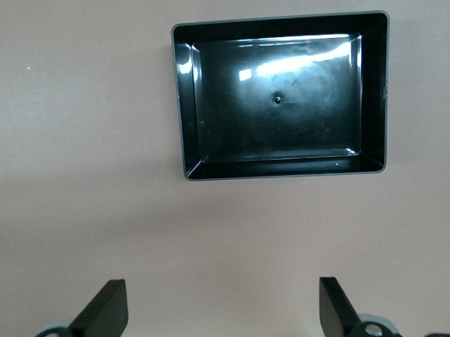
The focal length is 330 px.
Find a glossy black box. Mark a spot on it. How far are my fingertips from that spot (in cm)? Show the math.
Where the fingertips would meet: at (223, 284), depth ≈ 16.4 cm
Glossy black box: at (281, 94), depth ≈ 59.5 cm
Forward = object depth − fingertip depth = 59.5 − 16.4 = 43.1 cm
Right of the fingertips ≈ 7.7 cm
Down from the fingertips ≈ -18.9 cm
Straight-line distance = √(forward² + right² + down²) = √(43.1² + 7.7² + (-18.9)²) = 47.7 cm
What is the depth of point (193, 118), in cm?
59.1
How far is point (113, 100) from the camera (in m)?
0.609
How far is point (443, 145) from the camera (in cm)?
60.1
